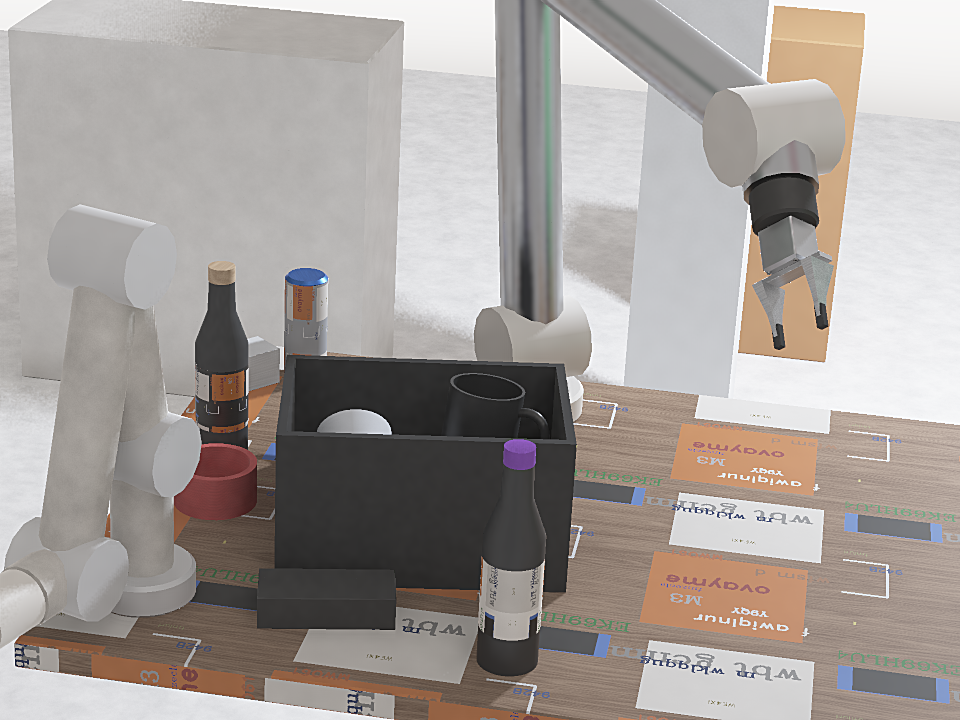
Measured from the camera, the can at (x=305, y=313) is 9 feet away.
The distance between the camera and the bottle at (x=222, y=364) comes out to 8 feet.
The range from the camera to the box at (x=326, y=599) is 7 feet.
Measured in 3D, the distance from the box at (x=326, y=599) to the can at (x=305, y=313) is 2 feet.
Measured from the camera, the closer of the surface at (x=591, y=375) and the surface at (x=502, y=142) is the surface at (x=502, y=142).
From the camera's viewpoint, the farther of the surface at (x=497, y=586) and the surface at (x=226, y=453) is the surface at (x=226, y=453).
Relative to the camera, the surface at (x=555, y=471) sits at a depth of 7 feet.
